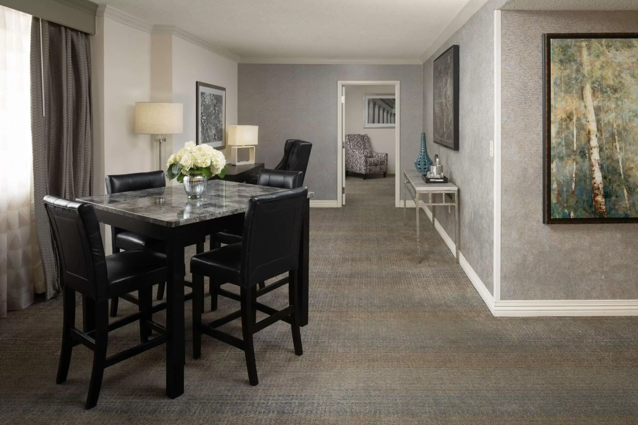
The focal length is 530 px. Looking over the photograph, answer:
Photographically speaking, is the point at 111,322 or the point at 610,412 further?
the point at 111,322

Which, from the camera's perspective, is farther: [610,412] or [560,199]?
[560,199]

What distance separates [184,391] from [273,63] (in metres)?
6.26

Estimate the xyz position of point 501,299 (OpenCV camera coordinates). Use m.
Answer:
(1.22, 0.58, 3.54)

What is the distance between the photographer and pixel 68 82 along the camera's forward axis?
4051 mm

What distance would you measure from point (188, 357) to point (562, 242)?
8.14ft

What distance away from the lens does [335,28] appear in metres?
5.48

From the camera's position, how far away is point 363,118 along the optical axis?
12784 mm

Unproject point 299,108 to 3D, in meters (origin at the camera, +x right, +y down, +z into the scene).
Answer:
(-0.30, -1.61, 8.12)

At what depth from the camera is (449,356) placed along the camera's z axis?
2914mm

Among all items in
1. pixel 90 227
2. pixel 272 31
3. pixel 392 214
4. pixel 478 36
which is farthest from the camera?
pixel 392 214

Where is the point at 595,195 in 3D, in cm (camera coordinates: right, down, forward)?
(180, -11, 343)

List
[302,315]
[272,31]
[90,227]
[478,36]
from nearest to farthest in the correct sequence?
1. [90,227]
2. [302,315]
3. [478,36]
4. [272,31]

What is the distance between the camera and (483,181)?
3.93 meters

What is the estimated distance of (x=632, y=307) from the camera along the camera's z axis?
3.52 m

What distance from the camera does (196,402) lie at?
95.7 inches

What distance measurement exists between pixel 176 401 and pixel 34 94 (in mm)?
2508

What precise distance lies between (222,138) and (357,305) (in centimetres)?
405

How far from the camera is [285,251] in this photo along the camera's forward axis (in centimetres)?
278

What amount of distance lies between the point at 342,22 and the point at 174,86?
184 centimetres

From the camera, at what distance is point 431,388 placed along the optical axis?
255cm

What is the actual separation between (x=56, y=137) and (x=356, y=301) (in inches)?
101

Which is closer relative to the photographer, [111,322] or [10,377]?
[10,377]
